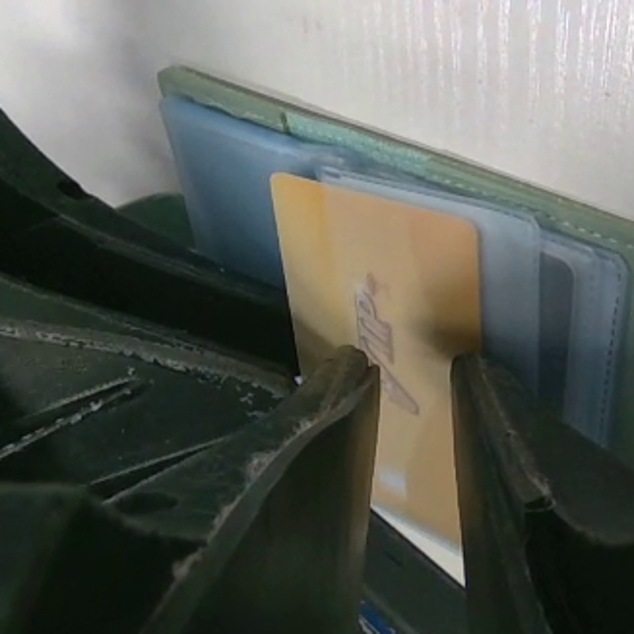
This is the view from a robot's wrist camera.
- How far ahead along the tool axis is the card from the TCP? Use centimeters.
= 2.0
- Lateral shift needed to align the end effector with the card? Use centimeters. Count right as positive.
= -0.8
